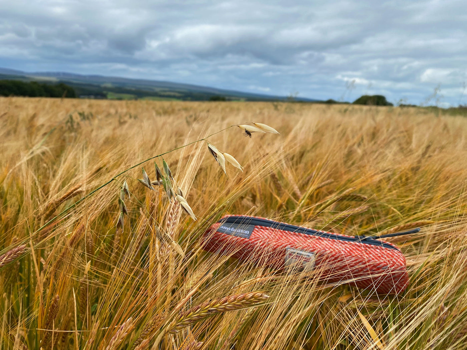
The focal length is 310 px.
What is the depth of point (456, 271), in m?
0.237
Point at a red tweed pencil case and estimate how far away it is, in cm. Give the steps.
Pixel: (311, 252)
Endpoints: (206, 230), (407, 273)
Span in the image = sqrt((407 - 206)^2 + (273 - 230)^2) = 206 px
Actual span: about 18.7 cm
Depth = focal length * actual span / span in the image = 310 * 18.7 / 206 = 28.1 cm
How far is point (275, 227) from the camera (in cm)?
31.3
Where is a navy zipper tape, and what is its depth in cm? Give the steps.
Pixel: (302, 230)
Endpoints: (219, 220), (398, 248)
Span in the image = sqrt((398 - 219)^2 + (248 - 220)^2) = 181 px
Actual span: about 18.0 cm
Depth = focal length * actual span / span in the image = 310 * 18.0 / 181 = 30.8 cm
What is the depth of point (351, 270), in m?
0.274
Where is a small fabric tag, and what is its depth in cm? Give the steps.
Pixel: (237, 229)
Endpoints: (218, 228), (253, 231)
Span in the image = sqrt((253 - 218)^2 + (231 - 228)^2) = 35 px
Actual span: about 3.4 cm
Depth = focal length * actual span / span in the image = 310 * 3.4 / 35 = 30.1 cm
